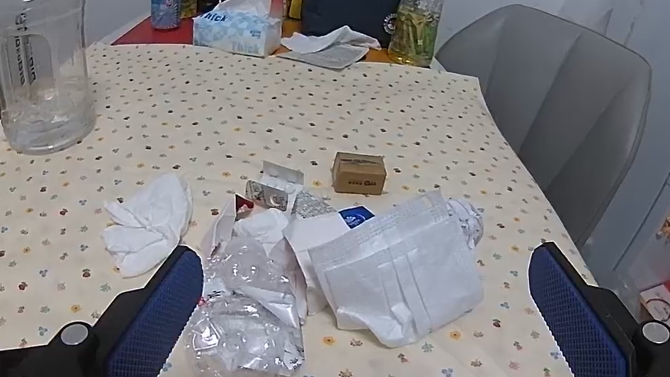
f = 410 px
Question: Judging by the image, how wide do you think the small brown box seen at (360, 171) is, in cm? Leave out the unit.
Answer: 5.1

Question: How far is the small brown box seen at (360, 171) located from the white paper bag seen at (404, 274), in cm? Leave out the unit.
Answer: 14.5

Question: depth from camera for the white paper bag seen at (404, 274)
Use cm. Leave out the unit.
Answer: 24.7

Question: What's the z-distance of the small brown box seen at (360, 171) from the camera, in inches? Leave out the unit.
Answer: 14.9

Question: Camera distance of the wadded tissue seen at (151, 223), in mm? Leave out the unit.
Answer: 283

